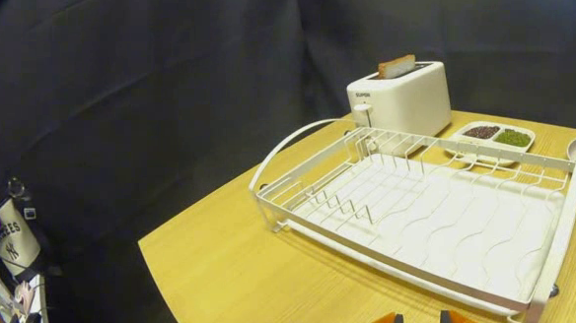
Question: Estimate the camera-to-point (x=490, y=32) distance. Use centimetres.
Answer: 58.5 centimeters

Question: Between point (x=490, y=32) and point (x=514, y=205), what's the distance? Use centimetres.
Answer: 50.8 centimeters

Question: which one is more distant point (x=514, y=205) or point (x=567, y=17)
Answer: point (x=567, y=17)

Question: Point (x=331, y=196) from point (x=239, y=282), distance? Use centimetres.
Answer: 21.9 centimeters

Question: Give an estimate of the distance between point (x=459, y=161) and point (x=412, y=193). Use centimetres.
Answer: 12.5 centimeters

